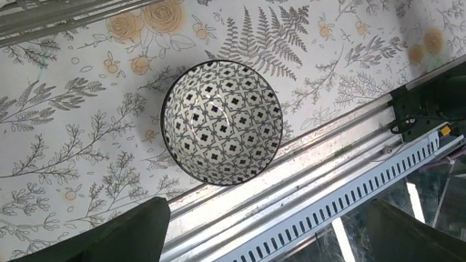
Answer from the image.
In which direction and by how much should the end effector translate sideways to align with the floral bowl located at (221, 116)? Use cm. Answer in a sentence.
Lining my fingers up with the floral bowl located at (221, 116) takes a sideways move of 4.5 cm left.
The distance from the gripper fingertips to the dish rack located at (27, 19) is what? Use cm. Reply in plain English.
Straight-line range from the fingertips to the dish rack: 15.8 cm.
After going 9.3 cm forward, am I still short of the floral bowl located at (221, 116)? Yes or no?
Yes.
